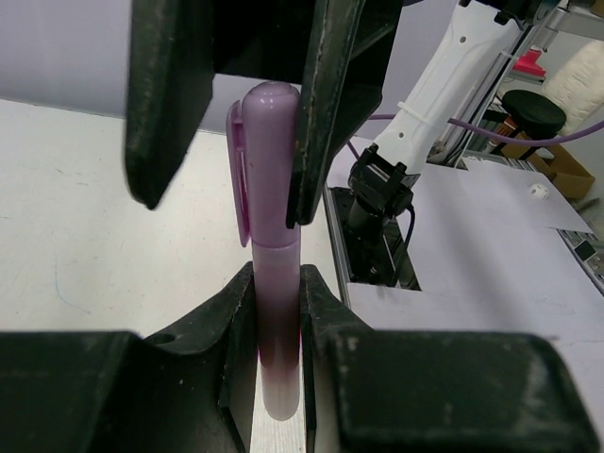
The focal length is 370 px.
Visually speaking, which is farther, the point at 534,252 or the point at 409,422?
the point at 534,252

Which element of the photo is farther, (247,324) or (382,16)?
(382,16)

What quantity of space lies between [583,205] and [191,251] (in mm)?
2471

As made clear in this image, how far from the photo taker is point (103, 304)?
1.355 ft

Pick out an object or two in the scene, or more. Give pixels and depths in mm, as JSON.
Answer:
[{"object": "pastel purple pen", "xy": [268, 237], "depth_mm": 102}]

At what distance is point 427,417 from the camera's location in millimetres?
30

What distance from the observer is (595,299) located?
0.634 metres

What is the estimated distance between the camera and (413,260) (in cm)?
59.5

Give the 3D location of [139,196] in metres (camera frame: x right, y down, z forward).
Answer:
(-0.031, -0.007, 0.074)

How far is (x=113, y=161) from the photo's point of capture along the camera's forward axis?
58.0 centimetres

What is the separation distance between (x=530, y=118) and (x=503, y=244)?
1265 millimetres

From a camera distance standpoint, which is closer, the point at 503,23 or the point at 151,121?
the point at 151,121

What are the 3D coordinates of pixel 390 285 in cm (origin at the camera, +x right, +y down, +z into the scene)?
(13.9, 8.1, 54.0)

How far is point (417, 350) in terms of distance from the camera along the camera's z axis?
3.3 cm

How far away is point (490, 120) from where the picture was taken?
1041 mm

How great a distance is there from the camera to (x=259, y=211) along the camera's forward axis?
9.8 cm

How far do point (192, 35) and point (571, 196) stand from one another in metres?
2.624

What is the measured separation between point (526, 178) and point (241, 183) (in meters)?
0.974
